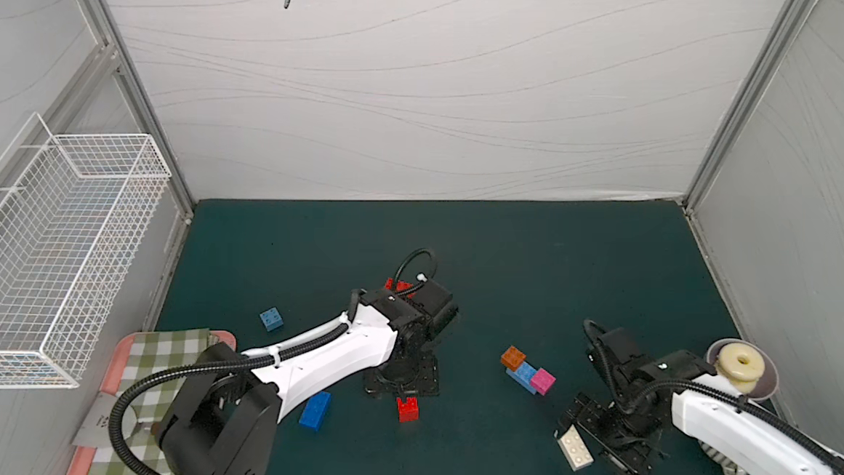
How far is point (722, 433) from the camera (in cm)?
54.1
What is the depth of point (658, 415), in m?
0.616
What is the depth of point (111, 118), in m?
0.976
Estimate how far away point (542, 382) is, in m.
0.919
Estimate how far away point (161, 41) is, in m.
0.959
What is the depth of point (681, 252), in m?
1.174
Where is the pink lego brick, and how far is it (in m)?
(541, 380), 0.920 m
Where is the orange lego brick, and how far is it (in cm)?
(512, 358), 94.3 cm
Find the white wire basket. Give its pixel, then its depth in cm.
(5, 296), 67.8 cm
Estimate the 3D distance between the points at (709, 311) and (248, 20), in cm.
105.2
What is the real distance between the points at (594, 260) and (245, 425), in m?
0.876
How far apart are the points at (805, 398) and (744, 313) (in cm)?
21.7
